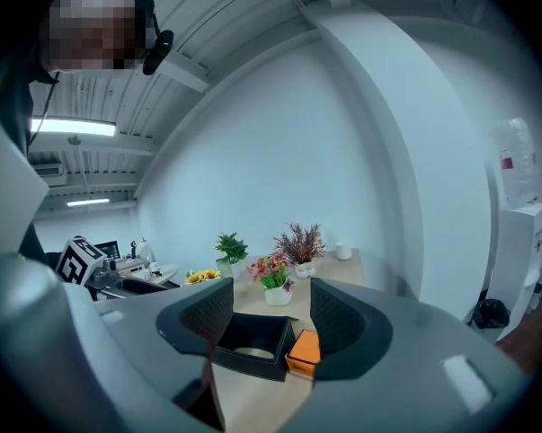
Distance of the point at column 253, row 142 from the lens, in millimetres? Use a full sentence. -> The estimated depth of the point at column 253, row 142 from the camera is 1100 millimetres.
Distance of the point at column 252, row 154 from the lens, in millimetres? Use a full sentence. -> The estimated depth of the point at column 252, row 154 from the camera is 1120 millimetres.
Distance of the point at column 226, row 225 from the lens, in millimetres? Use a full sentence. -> The estimated depth of the point at column 226, row 225 from the camera is 1335 millimetres.
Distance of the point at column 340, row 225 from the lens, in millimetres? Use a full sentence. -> The estimated depth of the point at column 340, row 225 from the camera is 871 millimetres.
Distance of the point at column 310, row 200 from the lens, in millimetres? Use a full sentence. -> The estimated depth of the point at column 310, row 200 from the camera is 947 millimetres.
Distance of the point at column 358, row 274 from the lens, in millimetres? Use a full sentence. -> The estimated depth of the point at column 358, row 274 from the camera is 512 millimetres.
